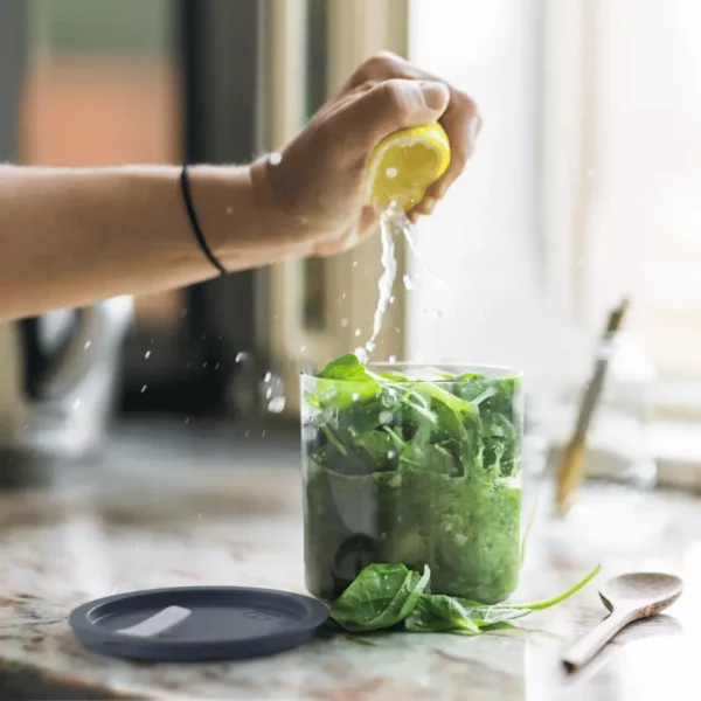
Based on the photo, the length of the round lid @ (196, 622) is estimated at 5.2in.
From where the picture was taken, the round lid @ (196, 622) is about 39.0in away.
